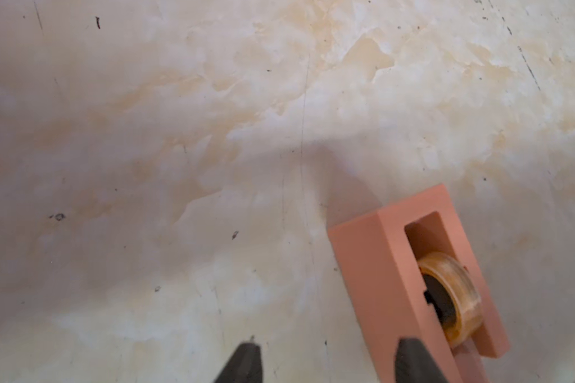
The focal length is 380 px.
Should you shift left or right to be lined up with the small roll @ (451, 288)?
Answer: right
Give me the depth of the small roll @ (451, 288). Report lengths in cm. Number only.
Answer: 16.4
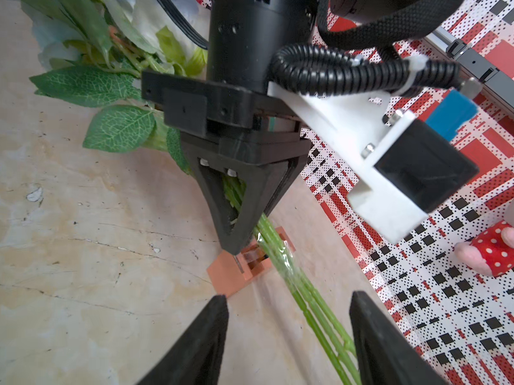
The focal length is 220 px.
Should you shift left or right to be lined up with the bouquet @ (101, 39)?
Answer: left
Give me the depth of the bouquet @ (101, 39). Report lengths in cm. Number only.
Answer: 13.8
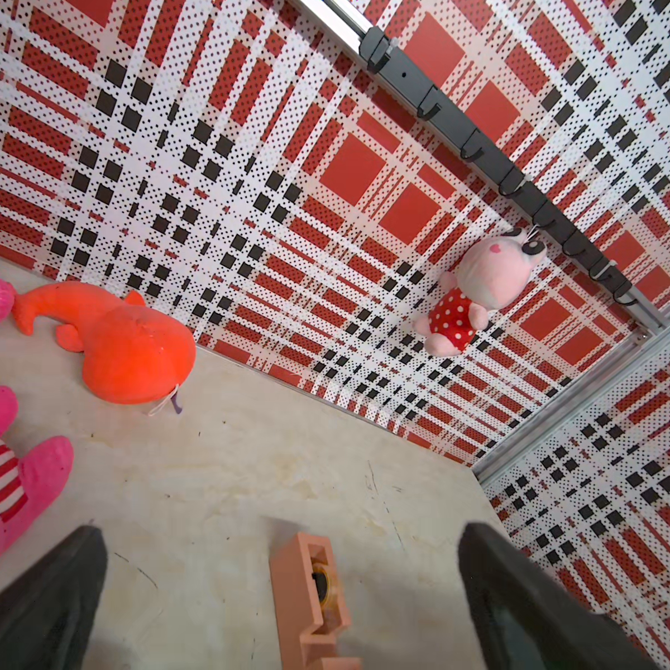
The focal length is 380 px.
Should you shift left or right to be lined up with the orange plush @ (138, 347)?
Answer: left
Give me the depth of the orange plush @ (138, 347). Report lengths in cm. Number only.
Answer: 41.2
